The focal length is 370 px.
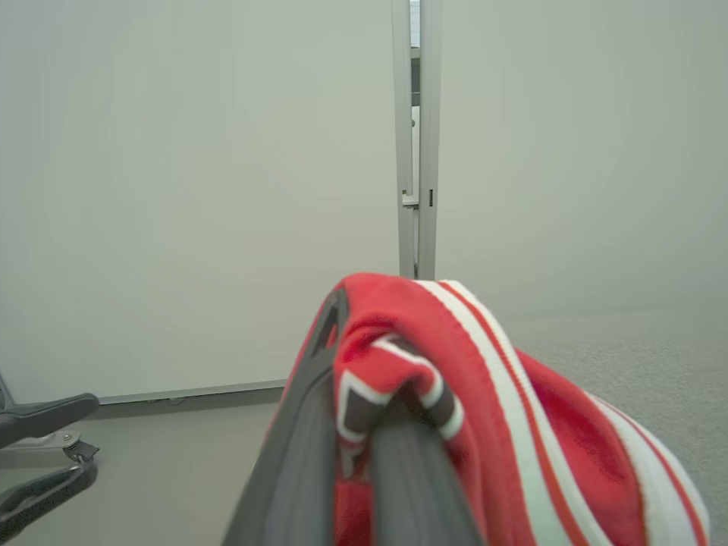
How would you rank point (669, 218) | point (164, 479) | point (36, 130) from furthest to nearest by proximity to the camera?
point (669, 218), point (164, 479), point (36, 130)

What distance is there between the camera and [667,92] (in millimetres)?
736

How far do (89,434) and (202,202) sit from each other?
0.634 meters

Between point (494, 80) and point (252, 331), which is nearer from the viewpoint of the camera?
point (494, 80)

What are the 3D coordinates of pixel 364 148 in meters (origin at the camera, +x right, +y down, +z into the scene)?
(0.000, -0.241, 0.719)

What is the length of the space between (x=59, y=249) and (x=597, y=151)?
3.628 ft

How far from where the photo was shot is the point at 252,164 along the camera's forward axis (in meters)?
0.702

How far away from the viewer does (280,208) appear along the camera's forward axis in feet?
2.419

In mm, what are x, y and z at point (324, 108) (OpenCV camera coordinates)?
(-73, -306, 687)

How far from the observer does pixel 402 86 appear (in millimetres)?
692

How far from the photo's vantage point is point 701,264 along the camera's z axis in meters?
0.879

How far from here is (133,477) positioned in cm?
72.1

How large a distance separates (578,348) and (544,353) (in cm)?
4.1

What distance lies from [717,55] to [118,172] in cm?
117.6

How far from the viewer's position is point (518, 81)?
702 millimetres

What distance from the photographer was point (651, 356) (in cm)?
41.6

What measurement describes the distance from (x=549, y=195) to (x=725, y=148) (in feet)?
1.273

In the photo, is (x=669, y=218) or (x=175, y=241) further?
(x=669, y=218)

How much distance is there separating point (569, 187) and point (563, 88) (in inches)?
7.57

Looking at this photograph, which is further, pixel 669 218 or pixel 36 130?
pixel 669 218

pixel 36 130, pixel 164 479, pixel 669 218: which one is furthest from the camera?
pixel 669 218

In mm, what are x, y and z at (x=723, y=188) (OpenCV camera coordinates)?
(775, -183, 819)

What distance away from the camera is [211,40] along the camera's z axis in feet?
2.042
